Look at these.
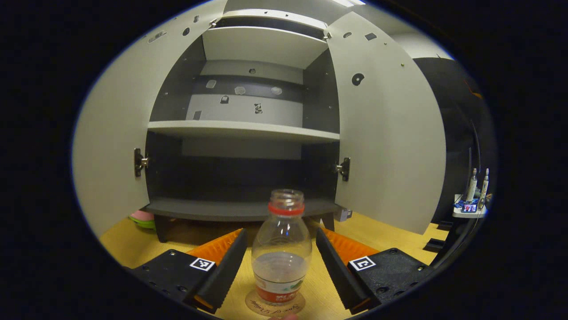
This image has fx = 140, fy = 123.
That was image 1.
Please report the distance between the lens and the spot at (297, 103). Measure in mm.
581 mm
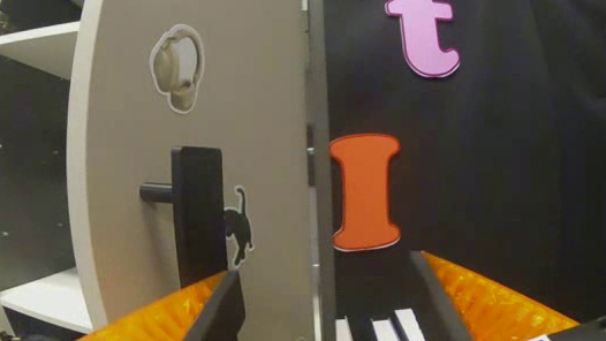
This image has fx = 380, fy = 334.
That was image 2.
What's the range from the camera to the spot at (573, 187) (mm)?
781 mm
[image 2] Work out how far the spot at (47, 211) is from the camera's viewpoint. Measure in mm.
597 mm
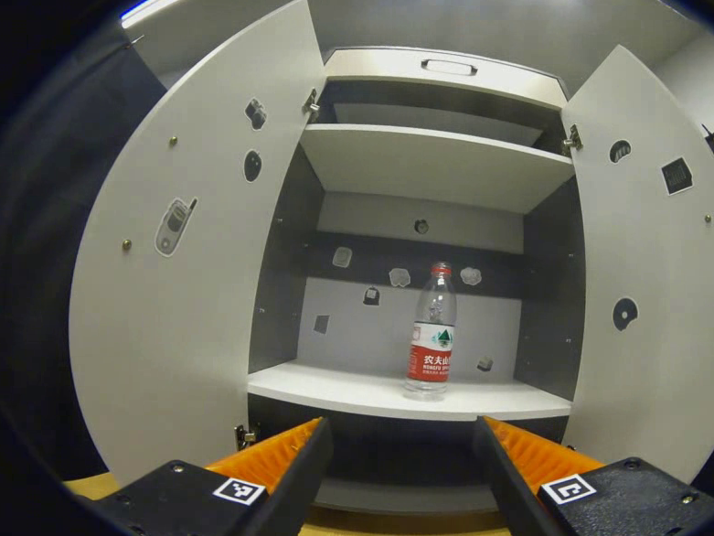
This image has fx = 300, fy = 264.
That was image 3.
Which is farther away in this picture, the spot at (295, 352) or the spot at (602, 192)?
the spot at (295, 352)
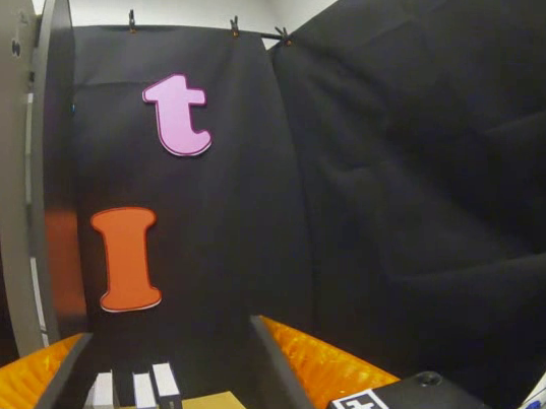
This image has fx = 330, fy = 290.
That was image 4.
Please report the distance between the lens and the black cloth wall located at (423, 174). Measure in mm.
789 mm
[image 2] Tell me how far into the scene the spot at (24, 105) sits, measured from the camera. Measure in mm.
508 mm
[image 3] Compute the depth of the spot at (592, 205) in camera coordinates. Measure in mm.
314 mm
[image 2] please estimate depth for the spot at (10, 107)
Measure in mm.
469 mm
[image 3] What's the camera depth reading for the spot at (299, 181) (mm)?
510 mm
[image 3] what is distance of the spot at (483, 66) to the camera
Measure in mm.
415 mm
